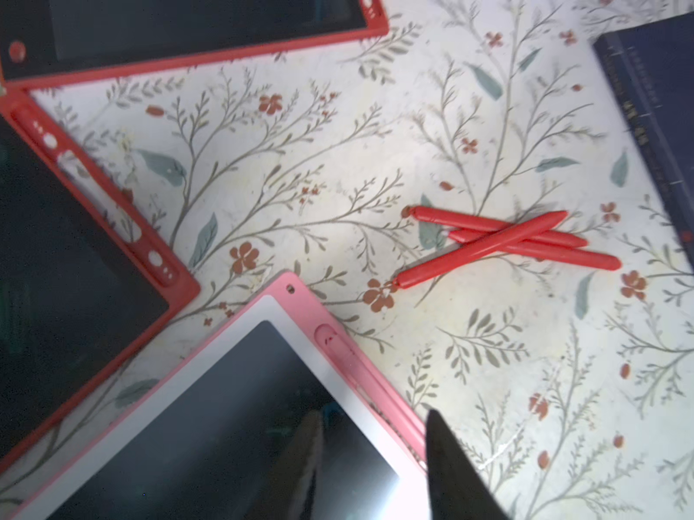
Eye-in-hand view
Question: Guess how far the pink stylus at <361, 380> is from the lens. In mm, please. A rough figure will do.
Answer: about 148 mm

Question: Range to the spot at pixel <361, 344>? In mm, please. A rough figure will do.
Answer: about 154 mm

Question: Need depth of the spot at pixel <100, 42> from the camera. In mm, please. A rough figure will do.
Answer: about 179 mm

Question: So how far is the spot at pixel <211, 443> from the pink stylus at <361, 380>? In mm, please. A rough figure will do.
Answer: about 72 mm

